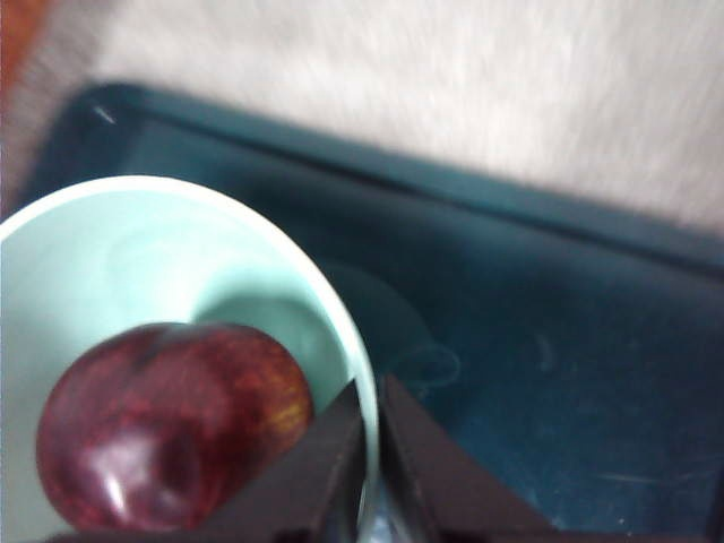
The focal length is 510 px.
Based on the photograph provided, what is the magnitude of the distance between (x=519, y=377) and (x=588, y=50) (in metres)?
0.108

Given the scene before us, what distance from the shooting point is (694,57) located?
0.160 metres

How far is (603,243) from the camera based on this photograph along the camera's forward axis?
0.153 metres

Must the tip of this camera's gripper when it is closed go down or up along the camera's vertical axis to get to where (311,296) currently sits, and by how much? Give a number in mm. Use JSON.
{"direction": "up", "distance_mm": 23}

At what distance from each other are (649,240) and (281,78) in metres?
0.136

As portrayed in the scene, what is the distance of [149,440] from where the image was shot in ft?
0.335

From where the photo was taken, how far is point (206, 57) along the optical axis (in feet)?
0.649

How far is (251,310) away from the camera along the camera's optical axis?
149 mm

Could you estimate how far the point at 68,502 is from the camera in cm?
10.4

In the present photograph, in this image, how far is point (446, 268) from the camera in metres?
0.162

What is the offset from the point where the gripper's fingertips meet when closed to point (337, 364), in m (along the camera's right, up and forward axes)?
(-0.010, 0.005, 0.008)

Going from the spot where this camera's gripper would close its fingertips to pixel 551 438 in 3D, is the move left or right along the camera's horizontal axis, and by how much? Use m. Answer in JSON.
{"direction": "right", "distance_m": 0.051}

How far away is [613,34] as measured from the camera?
16.7 cm

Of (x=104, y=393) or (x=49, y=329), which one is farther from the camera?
(x=49, y=329)

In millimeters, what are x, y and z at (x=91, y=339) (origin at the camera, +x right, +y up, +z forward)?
(-82, -20, 150)

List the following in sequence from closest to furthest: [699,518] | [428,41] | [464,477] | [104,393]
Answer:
1. [464,477]
2. [104,393]
3. [699,518]
4. [428,41]

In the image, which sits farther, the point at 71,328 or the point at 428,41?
the point at 428,41

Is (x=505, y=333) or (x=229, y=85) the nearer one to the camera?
(x=505, y=333)

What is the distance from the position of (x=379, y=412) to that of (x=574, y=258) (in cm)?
8.4

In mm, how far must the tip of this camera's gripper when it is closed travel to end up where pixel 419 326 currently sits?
42

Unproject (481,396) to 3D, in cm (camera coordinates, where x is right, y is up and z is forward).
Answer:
(3.3, -3.8, 15.4)

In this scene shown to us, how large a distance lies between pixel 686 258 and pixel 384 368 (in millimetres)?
93

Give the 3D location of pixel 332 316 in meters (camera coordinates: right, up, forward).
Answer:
(-0.008, -0.009, 0.101)

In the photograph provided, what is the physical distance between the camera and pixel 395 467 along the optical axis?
93 mm

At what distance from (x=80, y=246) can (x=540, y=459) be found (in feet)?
0.451

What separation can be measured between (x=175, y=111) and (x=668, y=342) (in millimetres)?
181

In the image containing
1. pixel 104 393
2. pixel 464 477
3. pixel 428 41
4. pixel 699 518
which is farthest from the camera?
pixel 428 41
